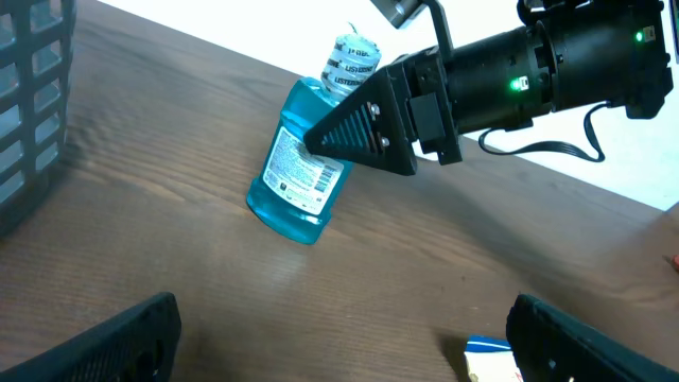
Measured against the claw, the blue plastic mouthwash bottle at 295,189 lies left.
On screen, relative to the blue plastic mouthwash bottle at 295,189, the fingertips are lower.
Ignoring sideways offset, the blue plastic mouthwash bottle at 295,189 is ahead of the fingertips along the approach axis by 7.1 in.
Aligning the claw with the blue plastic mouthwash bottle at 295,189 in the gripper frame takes 1.4 in to the left and 1.9 in down.
